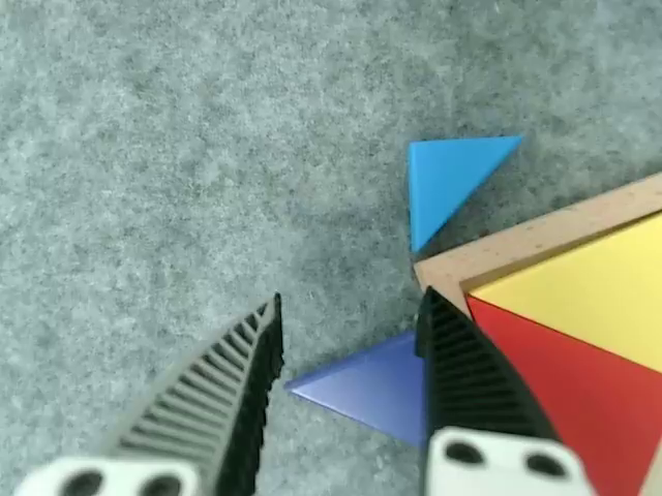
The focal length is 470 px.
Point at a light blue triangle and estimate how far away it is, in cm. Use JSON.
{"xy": [447, 167], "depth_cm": 14.4}
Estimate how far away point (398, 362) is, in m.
0.146
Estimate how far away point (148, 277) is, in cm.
16.4
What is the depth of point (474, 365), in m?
0.100
